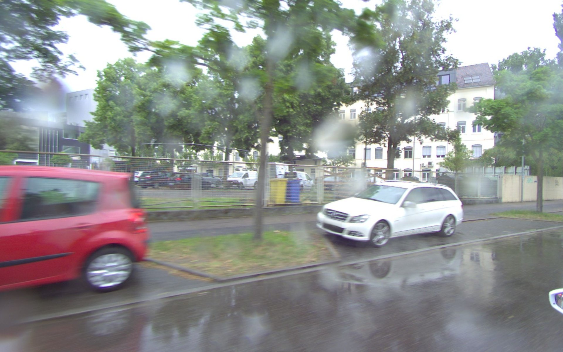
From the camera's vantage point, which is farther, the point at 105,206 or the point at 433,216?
the point at 433,216

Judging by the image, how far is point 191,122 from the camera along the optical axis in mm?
23160

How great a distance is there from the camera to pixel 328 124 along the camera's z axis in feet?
65.2

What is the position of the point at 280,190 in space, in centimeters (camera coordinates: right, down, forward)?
(-11, 47, 1137)

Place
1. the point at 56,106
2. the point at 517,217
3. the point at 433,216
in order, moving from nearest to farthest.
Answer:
the point at 433,216 < the point at 56,106 < the point at 517,217

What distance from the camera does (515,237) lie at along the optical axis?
41.8 ft

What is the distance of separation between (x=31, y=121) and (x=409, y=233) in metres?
76.6

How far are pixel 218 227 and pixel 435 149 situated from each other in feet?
159

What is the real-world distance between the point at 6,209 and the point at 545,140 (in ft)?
55.3

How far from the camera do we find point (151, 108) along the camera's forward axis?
25956mm

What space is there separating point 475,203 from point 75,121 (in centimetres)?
8477

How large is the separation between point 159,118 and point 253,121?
31.6 feet

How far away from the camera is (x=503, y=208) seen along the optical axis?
45.5 ft

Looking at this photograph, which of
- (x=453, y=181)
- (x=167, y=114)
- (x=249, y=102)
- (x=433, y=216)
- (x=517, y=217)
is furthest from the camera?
(x=167, y=114)

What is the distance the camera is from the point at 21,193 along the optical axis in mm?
3342

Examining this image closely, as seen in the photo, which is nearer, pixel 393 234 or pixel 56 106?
pixel 393 234

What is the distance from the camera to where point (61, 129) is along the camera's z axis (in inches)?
2529

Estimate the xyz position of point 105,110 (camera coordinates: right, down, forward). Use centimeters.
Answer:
(-1612, -586, 2605)

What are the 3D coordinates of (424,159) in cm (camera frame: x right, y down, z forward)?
(2422, -310, 4957)

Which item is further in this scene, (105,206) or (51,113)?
(51,113)

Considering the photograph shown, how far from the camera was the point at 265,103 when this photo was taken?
5946 millimetres

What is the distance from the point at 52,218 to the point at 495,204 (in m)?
19.7

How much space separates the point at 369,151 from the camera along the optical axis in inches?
2129
